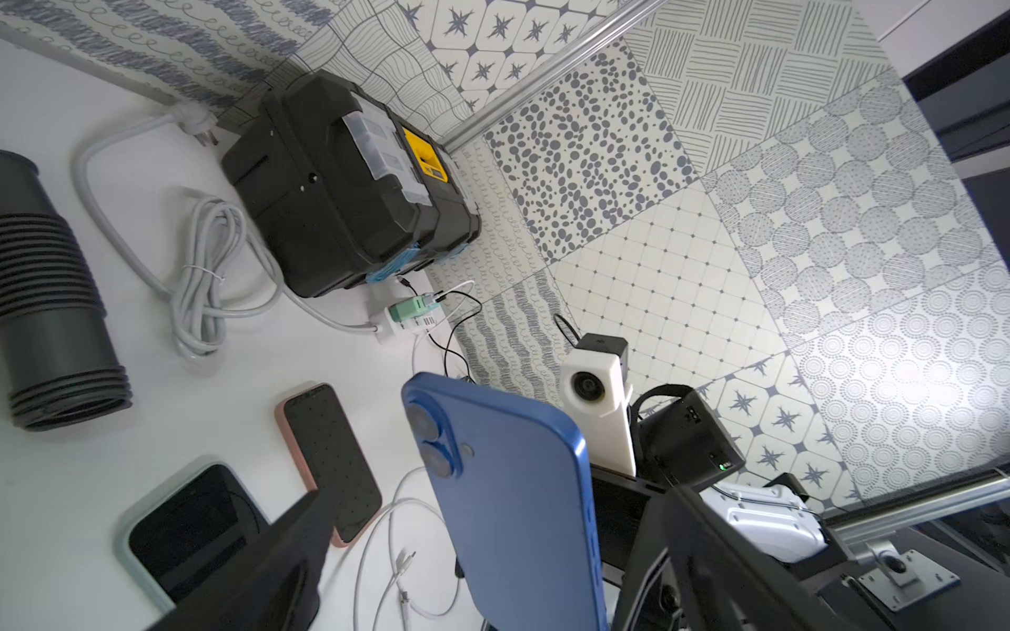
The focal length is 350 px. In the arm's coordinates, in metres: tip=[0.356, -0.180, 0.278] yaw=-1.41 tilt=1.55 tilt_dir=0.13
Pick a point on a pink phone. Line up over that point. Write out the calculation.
Pink phone: pixel (317, 432)
Where the gripper would land: below the image
Offset right in the image ≈ 0.057 m
Offset up in the image ≈ 0.188 m
Image right, in the arm's axes = (cos(yaw), sin(yaw)) = (cos(-1.41), sin(-1.41)) = (0.160, -0.987)
Image up, in the arm's axes = (-sin(yaw), cos(yaw)) = (0.987, 0.160)
Move = offset right * image right + offset up * image up = 0.057 * (0.160, -0.987) + 0.188 * (0.987, 0.160) = (0.195, -0.026) m
Target = tip + move = (0.356, -0.180) + (0.195, -0.026) = (0.551, -0.206) m
Distance to move = sqrt(0.195^2 + (-0.026)^2) = 0.197 m
Already lined up (within 0.02 m)? 0.197 >= 0.02, so no
